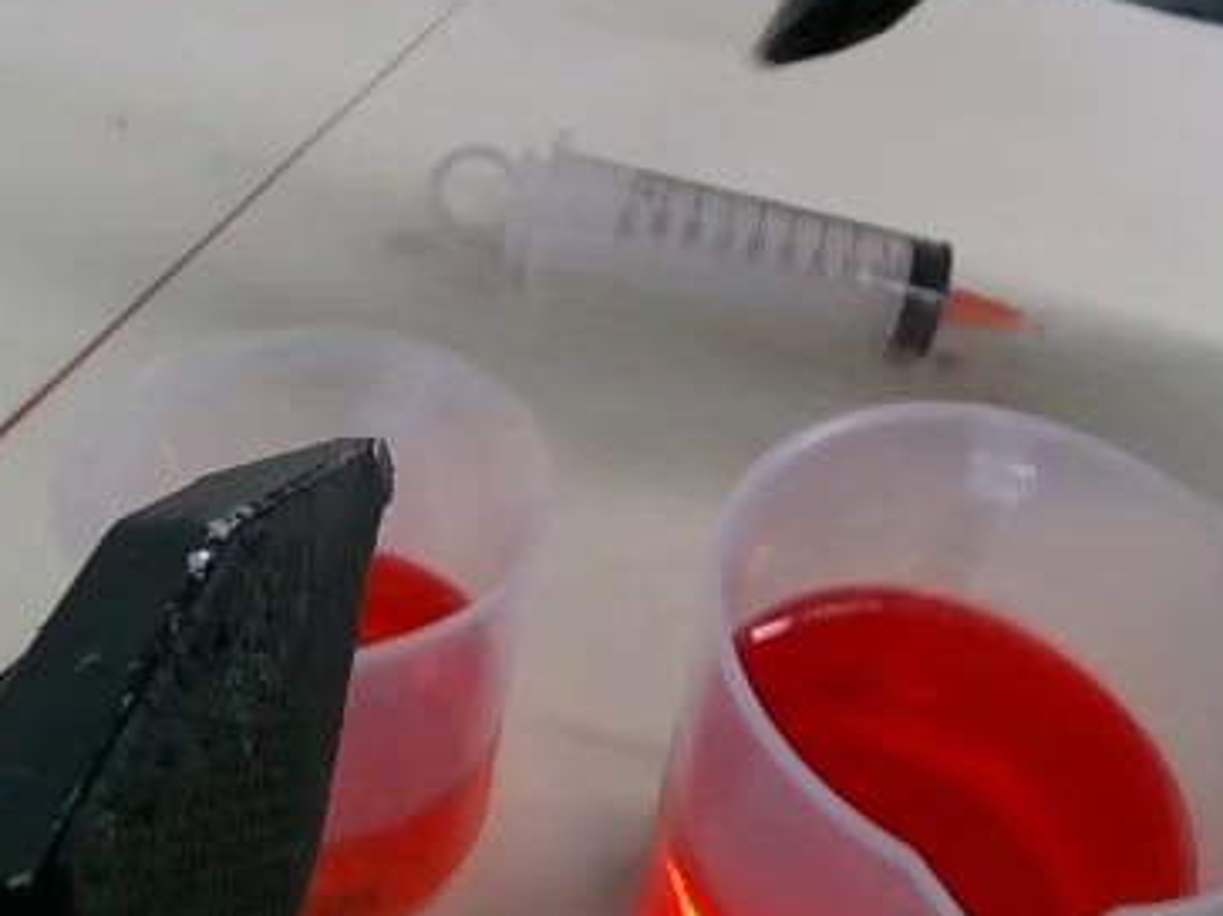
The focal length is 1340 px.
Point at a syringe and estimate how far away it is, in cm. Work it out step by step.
Position in the image: (581, 217)
Edge pixels: (433, 189), (975, 294)
Size in the image = sqrt((975 - 433)^2 + (294 - 189)^2) = 552 px
True size ≈ 17.4 cm
Distance from the camera = focal length * true size / size in the image = 1340 * 17.4 / 552 = 42.2 cm
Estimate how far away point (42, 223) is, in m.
0.374
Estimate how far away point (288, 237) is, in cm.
39.0
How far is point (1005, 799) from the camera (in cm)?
23.5
